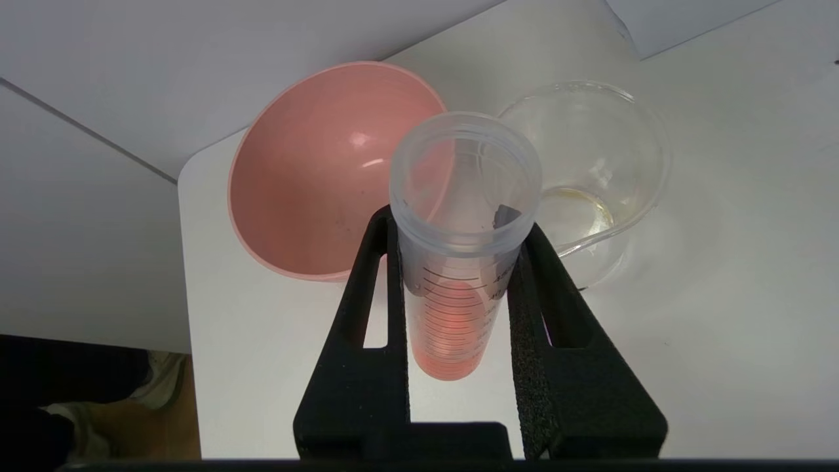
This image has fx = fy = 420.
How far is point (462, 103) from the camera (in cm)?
33.8
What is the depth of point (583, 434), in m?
0.063
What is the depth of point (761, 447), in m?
0.216
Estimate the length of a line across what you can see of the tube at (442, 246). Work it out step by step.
Real size ≈ 2.9 cm
Endpoints: (399, 246), (521, 246)
Size in pixels = 521 - 399 = 122 px
